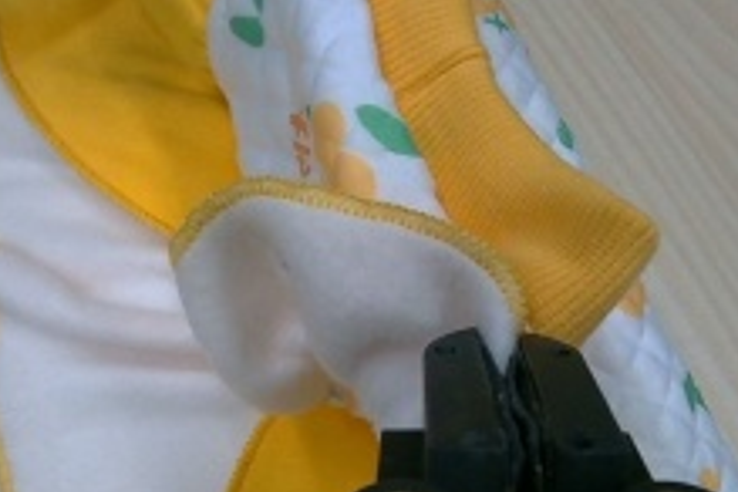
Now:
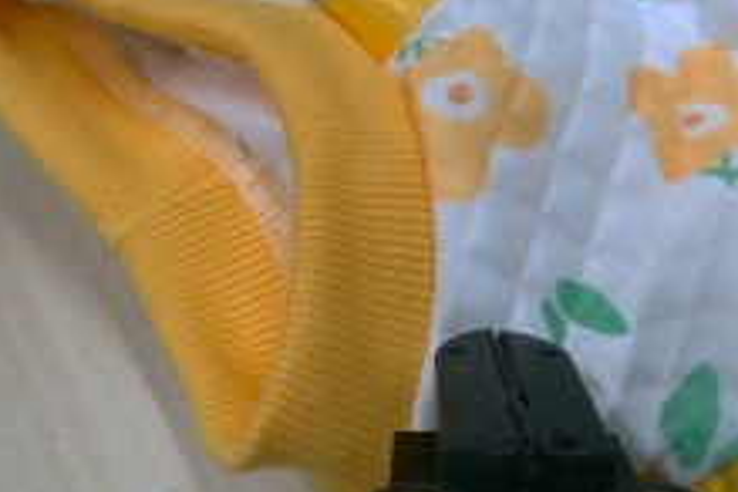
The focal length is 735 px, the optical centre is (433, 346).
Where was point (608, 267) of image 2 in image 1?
out of view
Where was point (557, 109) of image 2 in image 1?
hidden
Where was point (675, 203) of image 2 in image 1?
hidden
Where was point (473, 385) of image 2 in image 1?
on the gripper
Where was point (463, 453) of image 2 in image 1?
on the gripper
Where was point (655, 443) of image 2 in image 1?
out of view
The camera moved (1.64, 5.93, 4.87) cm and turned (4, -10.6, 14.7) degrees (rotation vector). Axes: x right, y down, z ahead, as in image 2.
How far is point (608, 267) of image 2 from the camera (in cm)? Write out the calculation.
Same point in image 1: out of view, so can't triangulate
Depth ≈ 10.1 cm
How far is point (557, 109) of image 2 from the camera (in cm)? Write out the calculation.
Same point in image 1: hidden, so can't triangulate
Depth ≈ 10.2 cm
